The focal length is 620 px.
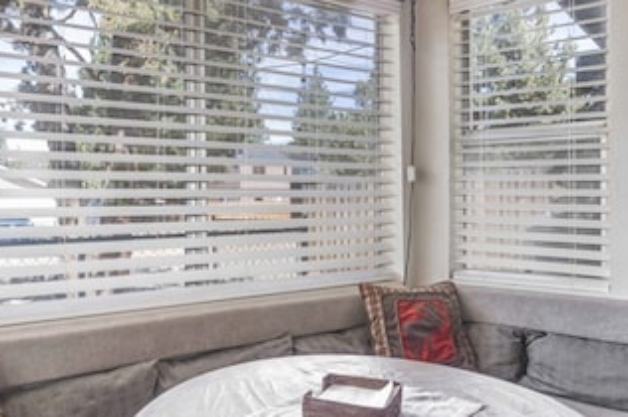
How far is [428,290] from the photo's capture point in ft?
9.02

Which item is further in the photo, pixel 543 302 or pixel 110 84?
pixel 543 302

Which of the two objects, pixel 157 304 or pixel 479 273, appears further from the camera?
pixel 479 273

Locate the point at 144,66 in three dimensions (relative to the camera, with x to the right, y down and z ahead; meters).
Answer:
(-0.63, -0.52, 2.25)

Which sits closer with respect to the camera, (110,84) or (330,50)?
(110,84)

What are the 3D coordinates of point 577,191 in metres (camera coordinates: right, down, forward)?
(1.07, -0.06, 2.66)

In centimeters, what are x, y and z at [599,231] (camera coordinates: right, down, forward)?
(113, 10, 261)

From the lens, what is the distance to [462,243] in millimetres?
3031

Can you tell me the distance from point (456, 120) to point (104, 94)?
1.67m

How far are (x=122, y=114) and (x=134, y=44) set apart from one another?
261 mm

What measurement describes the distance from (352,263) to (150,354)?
1186 mm

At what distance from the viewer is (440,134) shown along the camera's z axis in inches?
121

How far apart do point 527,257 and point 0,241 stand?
2139 millimetres

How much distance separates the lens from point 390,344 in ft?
8.33

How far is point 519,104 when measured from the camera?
2848 millimetres

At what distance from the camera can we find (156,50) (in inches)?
90.0

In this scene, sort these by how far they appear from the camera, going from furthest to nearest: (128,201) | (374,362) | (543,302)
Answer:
(543,302), (128,201), (374,362)

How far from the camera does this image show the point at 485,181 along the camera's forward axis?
2956 mm

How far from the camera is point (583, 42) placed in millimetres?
2669

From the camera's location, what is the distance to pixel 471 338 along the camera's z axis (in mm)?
2772

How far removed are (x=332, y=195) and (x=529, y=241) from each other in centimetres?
88

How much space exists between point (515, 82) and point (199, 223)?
5.07ft

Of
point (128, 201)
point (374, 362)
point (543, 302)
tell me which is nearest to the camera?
point (374, 362)
